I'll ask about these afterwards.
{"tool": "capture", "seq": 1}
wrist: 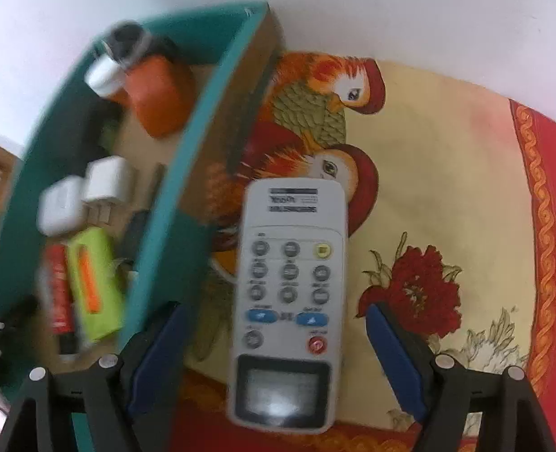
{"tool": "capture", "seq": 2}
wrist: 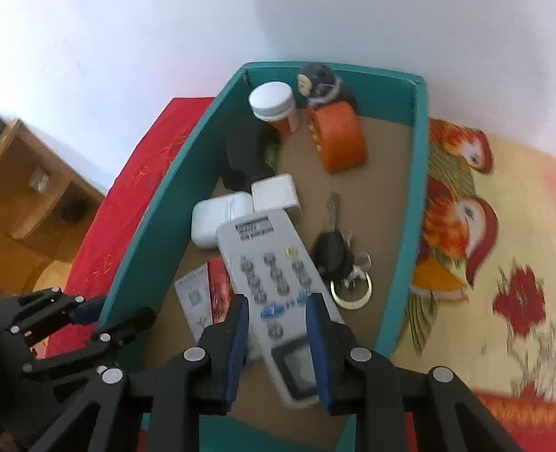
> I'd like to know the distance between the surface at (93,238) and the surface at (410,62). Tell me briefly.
About 382 mm apart.
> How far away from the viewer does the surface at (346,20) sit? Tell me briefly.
About 177 mm.
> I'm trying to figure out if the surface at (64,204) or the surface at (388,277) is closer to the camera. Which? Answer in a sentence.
I'd say the surface at (388,277).
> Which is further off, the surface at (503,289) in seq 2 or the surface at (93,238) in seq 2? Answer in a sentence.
My answer is the surface at (93,238) in seq 2.
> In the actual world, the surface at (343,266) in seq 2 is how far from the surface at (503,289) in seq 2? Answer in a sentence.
The distance is about 138 mm.
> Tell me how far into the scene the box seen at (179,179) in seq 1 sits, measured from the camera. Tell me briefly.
Depth: 120 mm.
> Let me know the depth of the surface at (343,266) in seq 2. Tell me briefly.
177 mm, roughly.
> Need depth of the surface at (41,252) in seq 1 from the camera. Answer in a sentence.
It's about 186 mm away.
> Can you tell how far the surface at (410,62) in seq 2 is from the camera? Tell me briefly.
Roughly 188 mm.
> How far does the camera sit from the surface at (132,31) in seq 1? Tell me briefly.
Maybe 141 mm.
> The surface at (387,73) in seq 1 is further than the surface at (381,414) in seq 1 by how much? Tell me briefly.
56 mm more distance.
